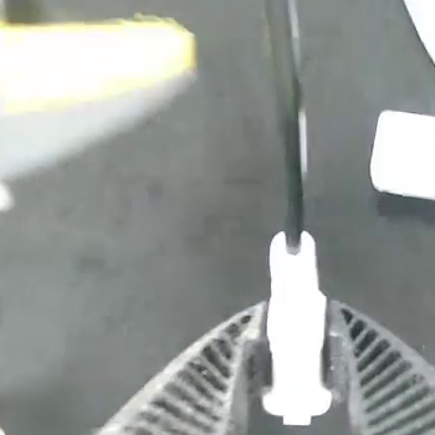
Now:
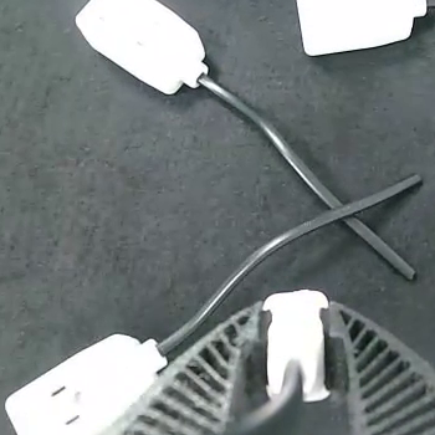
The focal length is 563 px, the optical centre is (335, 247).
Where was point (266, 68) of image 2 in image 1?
out of view
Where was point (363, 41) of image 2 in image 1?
out of view
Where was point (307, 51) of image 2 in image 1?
out of view
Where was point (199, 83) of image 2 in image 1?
out of view
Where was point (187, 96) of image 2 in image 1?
out of view
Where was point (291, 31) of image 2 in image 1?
out of view
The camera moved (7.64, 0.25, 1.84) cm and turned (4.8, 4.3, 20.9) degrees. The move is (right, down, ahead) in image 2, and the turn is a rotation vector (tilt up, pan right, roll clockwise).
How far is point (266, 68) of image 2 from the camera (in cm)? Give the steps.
Same point in image 1: out of view, so can't triangulate
Depth by eye ≈ 25.8 cm
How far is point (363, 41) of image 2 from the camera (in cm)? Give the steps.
Same point in image 1: out of view, so can't triangulate
Depth by eye ≈ 25.2 cm
